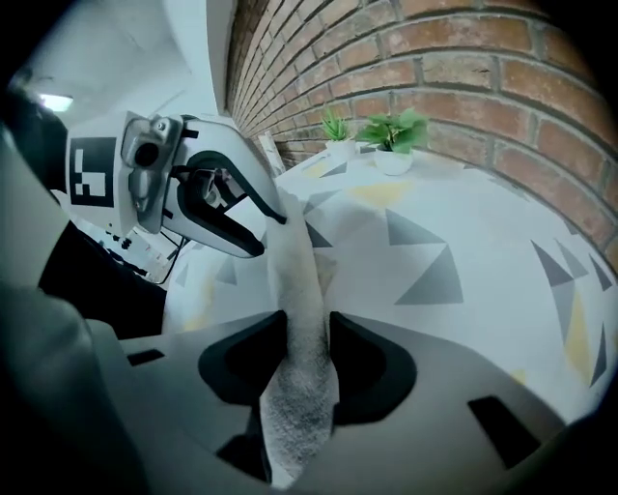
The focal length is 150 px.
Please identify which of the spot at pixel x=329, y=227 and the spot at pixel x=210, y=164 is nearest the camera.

spot at pixel x=210, y=164

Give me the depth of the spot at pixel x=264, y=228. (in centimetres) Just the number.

24.0

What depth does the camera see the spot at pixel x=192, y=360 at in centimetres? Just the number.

12.6

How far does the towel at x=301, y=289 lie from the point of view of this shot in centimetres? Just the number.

11.0

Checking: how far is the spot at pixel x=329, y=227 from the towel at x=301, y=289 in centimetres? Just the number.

9.8

